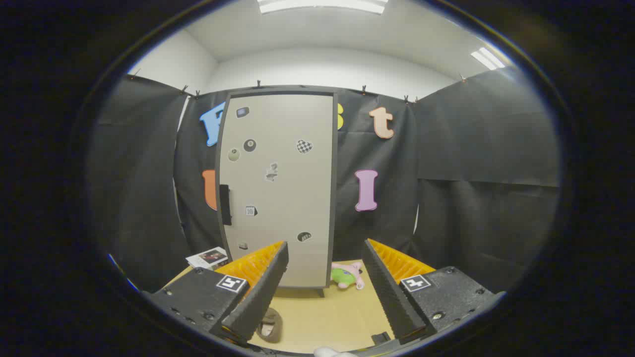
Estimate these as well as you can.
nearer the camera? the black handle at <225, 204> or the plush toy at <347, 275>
The black handle.
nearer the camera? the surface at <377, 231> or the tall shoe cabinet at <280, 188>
The tall shoe cabinet at <280, 188>.
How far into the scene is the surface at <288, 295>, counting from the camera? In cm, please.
57.6 cm.
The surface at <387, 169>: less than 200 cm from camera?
Yes.
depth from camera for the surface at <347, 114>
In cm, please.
103.1 cm.
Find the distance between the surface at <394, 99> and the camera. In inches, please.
41.6 in.
